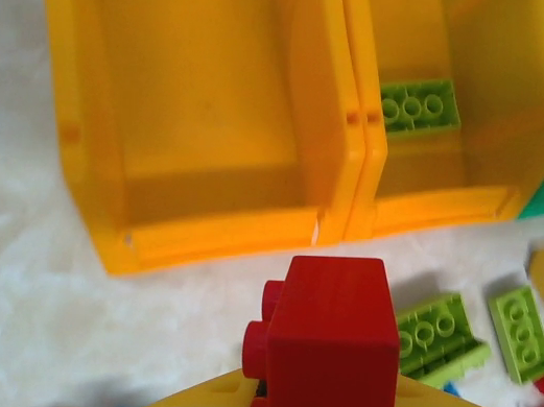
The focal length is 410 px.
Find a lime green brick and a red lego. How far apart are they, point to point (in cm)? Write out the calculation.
Lime green brick: at (516, 319), depth ~ 28.7 cm
Red lego: at (326, 353), depth ~ 5.6 cm
Difference across the image ~ 14.5 cm
Depth difference = 28.7 - 5.6 = 23.1 cm
Total distance = sqrt(difference across the image**2 + depth difference**2) = sqrt(14.5**2 + 23.1**2) = 27.3 cm
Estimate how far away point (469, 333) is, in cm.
26.1
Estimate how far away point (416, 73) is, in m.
0.280
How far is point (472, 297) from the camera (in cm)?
28.9
